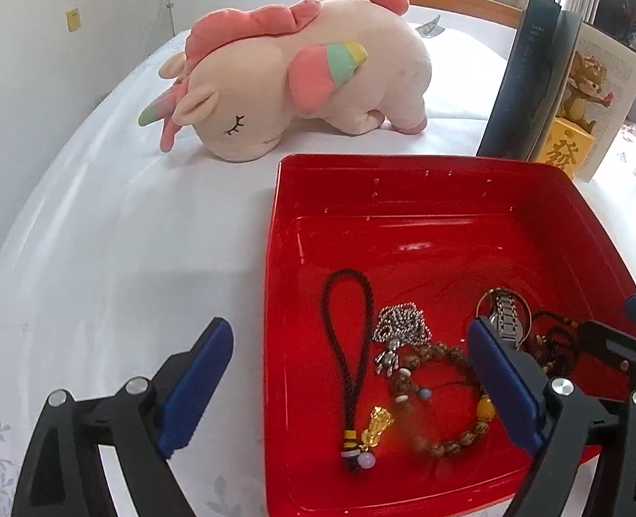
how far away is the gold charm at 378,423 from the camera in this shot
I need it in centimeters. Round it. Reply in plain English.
From the viewpoint of this photo, the gold charm at 378,423 is 17 centimeters away.
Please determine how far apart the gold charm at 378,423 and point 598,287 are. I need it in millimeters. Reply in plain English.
The direct distance between the gold charm at 378,423 and point 598,287 works out to 201 millimeters.
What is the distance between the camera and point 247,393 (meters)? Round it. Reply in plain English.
Looking through the camera, point 247,393 is about 0.19 meters away.
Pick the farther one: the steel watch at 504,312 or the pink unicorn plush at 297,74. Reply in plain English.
Given the steel watch at 504,312 and the pink unicorn plush at 297,74, the farther one from the lens is the pink unicorn plush.
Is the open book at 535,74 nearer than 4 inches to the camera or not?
No
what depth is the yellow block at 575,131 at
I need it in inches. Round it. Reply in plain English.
From where the picture was taken, the yellow block at 575,131 is about 10 inches away.
